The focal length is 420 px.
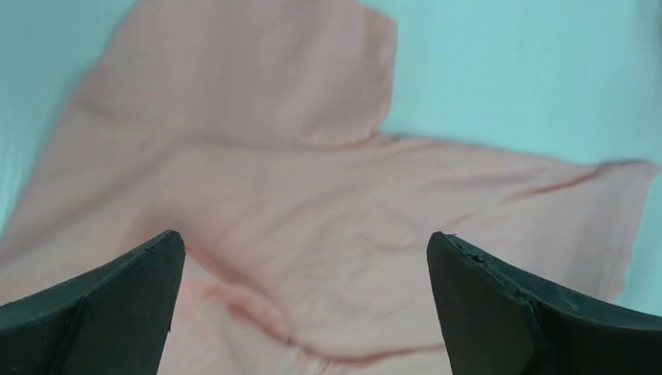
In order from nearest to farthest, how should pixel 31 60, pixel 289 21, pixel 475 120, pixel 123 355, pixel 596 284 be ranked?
pixel 123 355, pixel 31 60, pixel 289 21, pixel 475 120, pixel 596 284

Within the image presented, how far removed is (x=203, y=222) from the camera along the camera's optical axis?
11.58 inches

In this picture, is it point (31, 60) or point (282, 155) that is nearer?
point (31, 60)

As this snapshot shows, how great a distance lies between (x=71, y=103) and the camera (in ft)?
0.822

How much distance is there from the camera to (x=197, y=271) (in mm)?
296

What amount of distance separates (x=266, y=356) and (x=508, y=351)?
0.276m

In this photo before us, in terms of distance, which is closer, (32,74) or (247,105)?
(32,74)

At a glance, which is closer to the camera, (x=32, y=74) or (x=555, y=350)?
(x=555, y=350)

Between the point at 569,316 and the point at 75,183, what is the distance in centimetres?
27.6

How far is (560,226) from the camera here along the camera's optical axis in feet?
1.512

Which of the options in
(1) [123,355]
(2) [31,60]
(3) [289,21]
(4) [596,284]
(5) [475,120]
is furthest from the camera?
(4) [596,284]

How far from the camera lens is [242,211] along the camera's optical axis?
0.305 m

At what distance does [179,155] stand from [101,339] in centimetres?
20.9

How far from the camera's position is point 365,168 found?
0.345 meters

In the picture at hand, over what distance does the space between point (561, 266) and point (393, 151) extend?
10.55 inches

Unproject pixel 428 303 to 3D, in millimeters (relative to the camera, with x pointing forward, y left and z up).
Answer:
(396, -93, -111)

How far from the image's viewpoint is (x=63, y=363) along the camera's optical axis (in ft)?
0.242

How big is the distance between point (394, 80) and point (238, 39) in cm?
13.2

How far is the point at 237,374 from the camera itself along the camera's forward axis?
0.324m

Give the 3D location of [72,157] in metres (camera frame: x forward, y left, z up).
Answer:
(0.255, 0.163, 0.019)

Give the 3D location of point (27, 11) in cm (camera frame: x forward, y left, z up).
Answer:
(23.5, 17.8, 10.3)

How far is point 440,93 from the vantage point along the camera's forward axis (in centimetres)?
36.8
